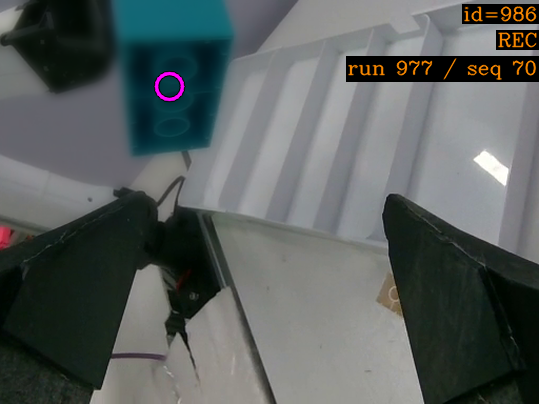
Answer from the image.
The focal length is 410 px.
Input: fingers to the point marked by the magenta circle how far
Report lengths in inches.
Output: 2 in.
